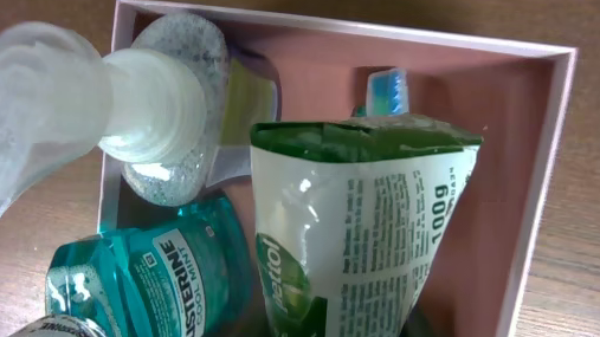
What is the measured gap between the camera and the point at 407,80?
0.786ft

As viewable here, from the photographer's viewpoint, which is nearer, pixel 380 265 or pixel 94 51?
pixel 380 265

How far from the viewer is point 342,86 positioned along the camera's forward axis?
0.249 m

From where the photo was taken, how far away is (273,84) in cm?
23.5

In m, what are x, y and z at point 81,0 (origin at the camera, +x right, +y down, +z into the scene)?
(-0.156, -0.120, 0.285)

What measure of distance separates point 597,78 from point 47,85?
271mm

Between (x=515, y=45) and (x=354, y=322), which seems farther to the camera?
(x=515, y=45)

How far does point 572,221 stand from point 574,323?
66 millimetres

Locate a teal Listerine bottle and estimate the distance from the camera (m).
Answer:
(149, 292), 0.155 m

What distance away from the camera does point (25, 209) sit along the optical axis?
307 mm

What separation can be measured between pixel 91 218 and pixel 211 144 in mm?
183

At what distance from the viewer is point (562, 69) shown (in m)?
0.144

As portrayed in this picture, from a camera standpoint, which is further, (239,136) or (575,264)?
(575,264)

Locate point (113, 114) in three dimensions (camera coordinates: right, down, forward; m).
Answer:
(-0.058, -0.017, 0.123)

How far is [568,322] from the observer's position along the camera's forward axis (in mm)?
231

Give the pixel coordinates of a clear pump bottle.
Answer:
(118, 91)

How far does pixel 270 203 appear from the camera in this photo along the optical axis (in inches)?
2.55

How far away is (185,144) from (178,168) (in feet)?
0.052

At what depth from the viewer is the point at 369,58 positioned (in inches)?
8.60
